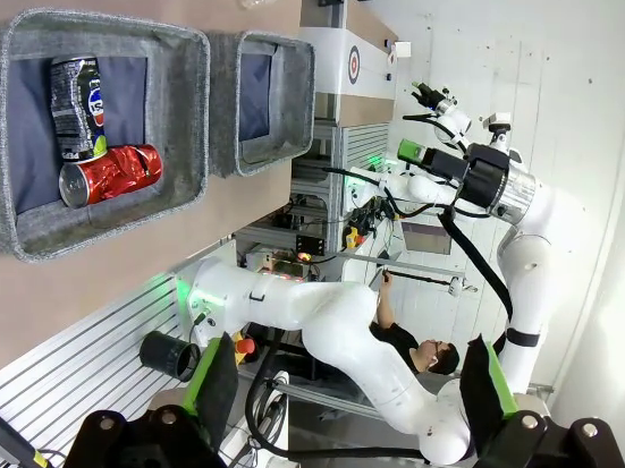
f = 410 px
Which of the surface at <167, 52> or the surface at <376, 133> is the shorter distance from the camera?
=> The surface at <167, 52>.
What distance separates the surface at <86, 85> from the camera? A rough figure will do.
=> About 35 cm from the camera.
Depth to the surface at <56, 61>, please. A rough figure will do.
=> The surface at <56, 61> sits about 35 cm away.
